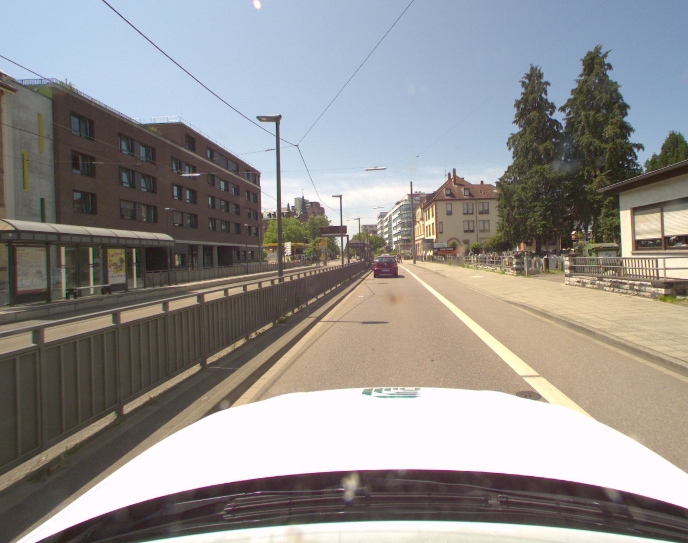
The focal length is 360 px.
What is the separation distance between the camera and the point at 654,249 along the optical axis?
1060 cm

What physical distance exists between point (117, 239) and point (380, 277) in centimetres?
1411

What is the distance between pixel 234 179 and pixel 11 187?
108ft

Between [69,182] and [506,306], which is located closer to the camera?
[506,306]

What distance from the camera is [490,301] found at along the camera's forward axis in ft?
34.6

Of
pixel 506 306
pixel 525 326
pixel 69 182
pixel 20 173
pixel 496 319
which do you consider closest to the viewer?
pixel 525 326

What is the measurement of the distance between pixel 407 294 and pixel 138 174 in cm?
3250

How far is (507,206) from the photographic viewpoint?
27071 millimetres

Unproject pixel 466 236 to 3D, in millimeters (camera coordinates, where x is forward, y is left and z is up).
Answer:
(64851, -22999, 6504)

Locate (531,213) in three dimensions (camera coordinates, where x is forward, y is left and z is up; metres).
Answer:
(24.32, -13.54, 4.13)

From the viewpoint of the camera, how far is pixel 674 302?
7.56m

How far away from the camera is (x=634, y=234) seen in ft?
37.7

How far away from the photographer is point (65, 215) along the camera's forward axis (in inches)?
1110

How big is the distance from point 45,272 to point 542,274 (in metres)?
22.0

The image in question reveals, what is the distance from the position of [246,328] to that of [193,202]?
43.4 meters

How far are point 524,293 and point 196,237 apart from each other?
4153 centimetres

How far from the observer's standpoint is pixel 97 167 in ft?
102

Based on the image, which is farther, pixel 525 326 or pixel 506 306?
pixel 506 306

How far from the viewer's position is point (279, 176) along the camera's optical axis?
8.56 m

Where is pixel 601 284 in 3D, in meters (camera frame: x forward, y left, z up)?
(10.50, -8.13, -0.42)

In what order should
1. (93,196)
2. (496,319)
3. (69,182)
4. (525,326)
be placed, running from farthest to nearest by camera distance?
1. (93,196)
2. (69,182)
3. (496,319)
4. (525,326)

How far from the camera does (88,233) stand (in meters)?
15.4

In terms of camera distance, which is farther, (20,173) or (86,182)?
(86,182)
